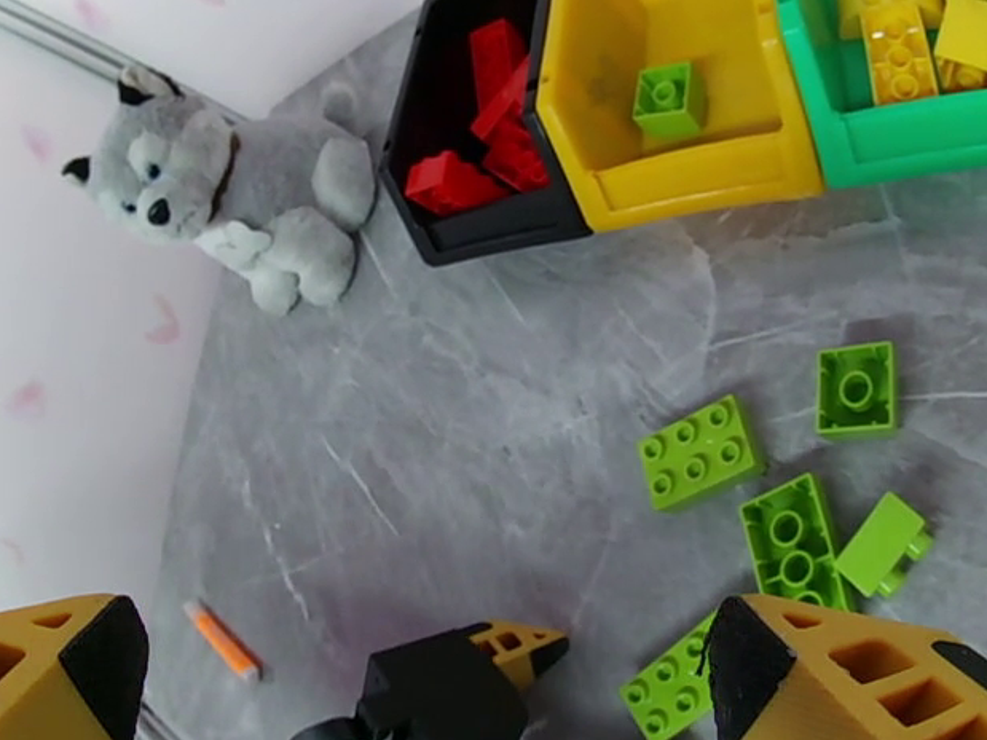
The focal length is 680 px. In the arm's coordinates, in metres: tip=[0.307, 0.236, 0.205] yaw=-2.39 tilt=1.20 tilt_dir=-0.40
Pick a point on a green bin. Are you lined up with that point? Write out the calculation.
Green bin: at (946, 147)
Spot straight below the gripper: (798, 616)
Gap right in the image ~ 0.116 m
Gap up in the image ~ 0.141 m
Image right, in the arm's axes = (cos(yaw), sin(yaw)) = (cos(-2.39), sin(-2.39)) = (-0.731, -0.683)
Image up, in the arm's axes = (-sin(yaw), cos(yaw)) = (0.683, -0.731)
Move = gap right * image right + gap up * image up = 0.116 * (-0.731, -0.683) + 0.141 * (0.683, -0.731) = (0.012, -0.182) m
Goal = tip + move = (0.307, 0.236) + (0.012, -0.182) = (0.319, 0.054) m
Distance to move = sqrt(0.012**2 + (-0.182)**2) = 0.182 m
Lined up (within 0.02 m)? 0.182 >= 0.02, so no
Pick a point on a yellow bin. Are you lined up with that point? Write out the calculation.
Yellow bin: at (691, 185)
Spot straight below the gripper: (798, 616)
Gap right in the image ~ 0.004 m
Gap up in the image ~ 0.181 m
Image right, in the arm's axes = (cos(yaw), sin(yaw)) = (cos(-2.39), sin(-2.39)) = (-0.731, -0.683)
Image up, in the arm's axes = (-sin(yaw), cos(yaw)) = (0.683, -0.731)
Move = gap right * image right + gap up * image up = 0.004 * (-0.731, -0.683) + 0.181 * (0.683, -0.731) = (0.121, -0.135) m
Goal = tip + move = (0.307, 0.236) + (0.121, -0.135) = (0.428, 0.101) m
Distance to move = sqrt(0.121**2 + (-0.135)**2) = 0.181 m
Lined up (within 0.02 m)? 0.181 >= 0.02, so no
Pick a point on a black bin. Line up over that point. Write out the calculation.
Black bin: at (421, 101)
Spot straight below the gripper: (798, 616)
Gap right in the image ~ -0.131 m
Gap up in the image ~ 0.315 m
Image right, in the arm's axes = (cos(yaw), sin(yaw)) = (cos(-2.39), sin(-2.39)) = (-0.731, -0.683)
Image up, in the arm's axes = (-sin(yaw), cos(yaw)) = (0.683, -0.731)
Move = gap right * image right + gap up * image up = -0.131 * (-0.731, -0.683) + 0.315 * (0.683, -0.731) = (0.311, -0.141) m
Goal = tip + move = (0.307, 0.236) + (0.311, -0.141) = (0.618, 0.095) m
Distance to move = sqrt(0.311**2 + (-0.141)**2) = 0.341 m
Lined up already (within 0.02 m)? 0.341 >= 0.02, so no
